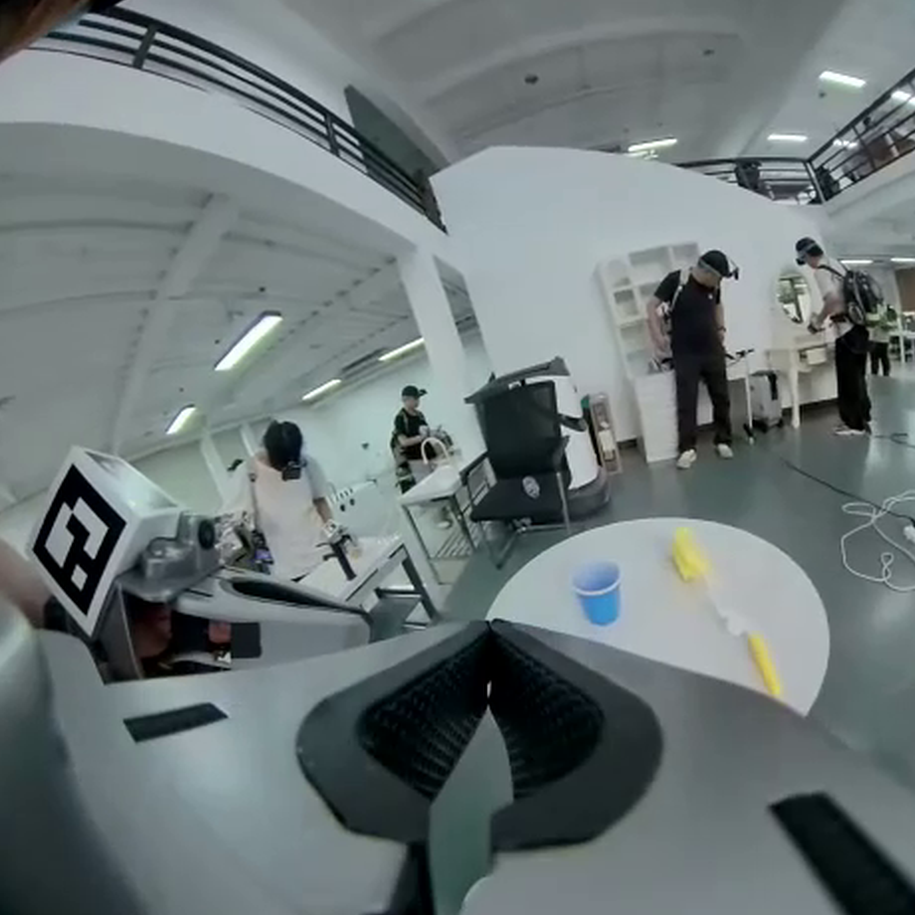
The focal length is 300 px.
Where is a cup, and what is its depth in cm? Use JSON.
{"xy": [597, 591], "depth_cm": 36.0}
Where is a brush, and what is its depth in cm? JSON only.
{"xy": [719, 599], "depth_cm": 34.6}
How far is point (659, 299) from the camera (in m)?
1.972
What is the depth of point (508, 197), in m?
2.392
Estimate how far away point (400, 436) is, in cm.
305.6
